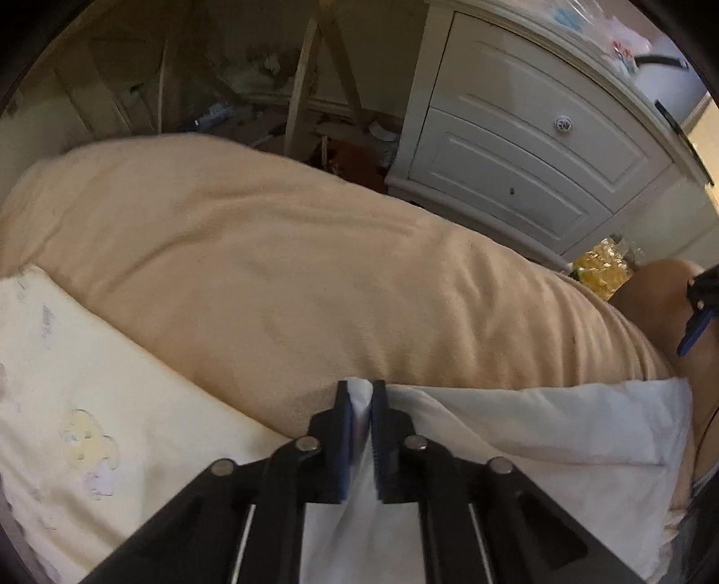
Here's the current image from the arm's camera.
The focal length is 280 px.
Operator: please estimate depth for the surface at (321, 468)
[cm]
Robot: Estimated at 7.0cm.
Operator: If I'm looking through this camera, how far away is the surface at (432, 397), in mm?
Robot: It's roughly 133mm from the lens.
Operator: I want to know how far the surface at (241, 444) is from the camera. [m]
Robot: It's roughly 0.109m from the lens.
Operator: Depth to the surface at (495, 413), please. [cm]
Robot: The camera is 13.4cm from the surface at (495, 413).
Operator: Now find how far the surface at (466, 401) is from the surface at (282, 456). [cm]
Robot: Best guess: 10.2cm.
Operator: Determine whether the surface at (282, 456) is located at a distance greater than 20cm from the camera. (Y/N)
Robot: N
